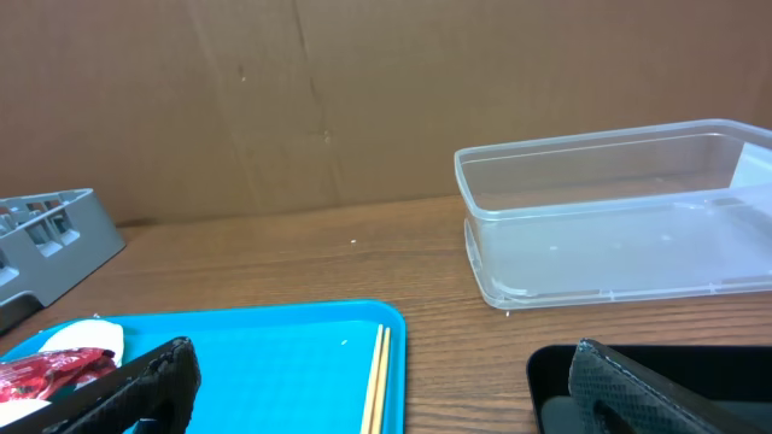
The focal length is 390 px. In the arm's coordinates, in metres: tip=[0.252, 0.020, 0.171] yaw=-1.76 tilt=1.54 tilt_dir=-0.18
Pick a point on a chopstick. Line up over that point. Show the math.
Chopstick: pixel (379, 365)
Spot straight below the gripper: below the image
Error right in the image: about -0.032 m
Error up in the image: about 0.165 m
Image right, in the arm's axes = (cos(yaw), sin(yaw)) = (cos(-1.76), sin(-1.76)) = (-0.188, -0.982)
Image up, in the arm's axes = (-sin(yaw), cos(yaw)) = (0.982, -0.188)
Move = error right * image right + error up * image up = -0.032 * (-0.188, -0.982) + 0.165 * (0.982, -0.188) = (0.168, 0.000) m
Target = tip + move = (0.252, 0.020) + (0.168, 0.000) = (0.420, 0.020) m
Length of the move = sqrt(0.168^2 + 0.000^2) = 0.168 m
Already lined up (within 0.02 m)? 0.168 >= 0.02, so no
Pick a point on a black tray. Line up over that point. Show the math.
Black tray: pixel (725, 373)
Spot straight below the gripper: below the image
Error right in the image: about 0.196 m
Error up in the image: about 0.110 m
Image right, in the arm's axes = (cos(yaw), sin(yaw)) = (cos(-1.76), sin(-1.76)) = (-0.188, -0.982)
Image up, in the arm's axes = (-sin(yaw), cos(yaw)) = (0.982, -0.188)
Move = error right * image right + error up * image up = 0.196 * (-0.188, -0.982) + 0.110 * (0.982, -0.188) = (0.071, -0.213) m
Target = tip + move = (0.252, 0.020) + (0.071, -0.213) = (0.323, -0.193) m
Length of the move = sqrt(0.071^2 + (-0.213)^2) = 0.225 m
Already lined up (within 0.02 m)? 0.225 >= 0.02, so no
